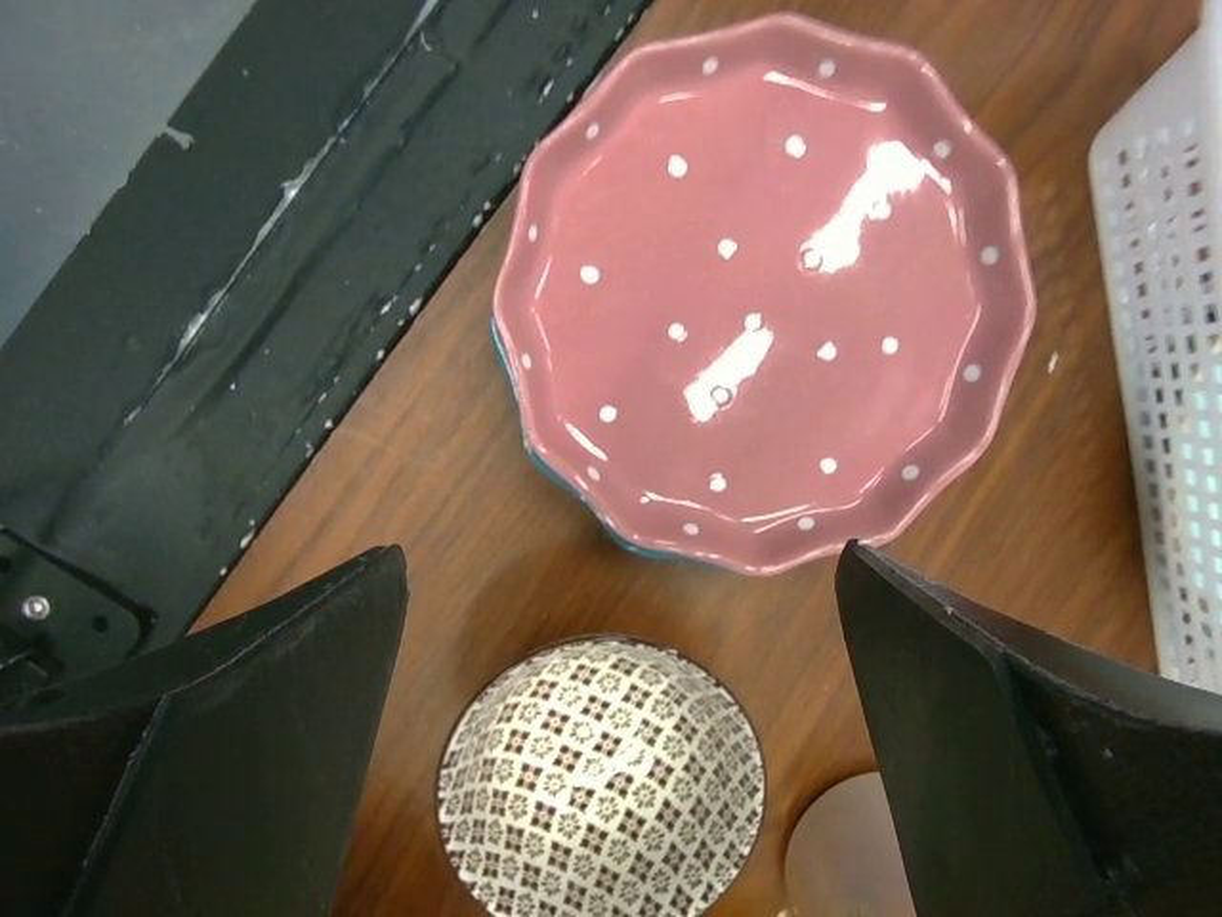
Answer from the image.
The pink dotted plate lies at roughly 28.4 cm from the camera.
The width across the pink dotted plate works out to 19.3 cm.
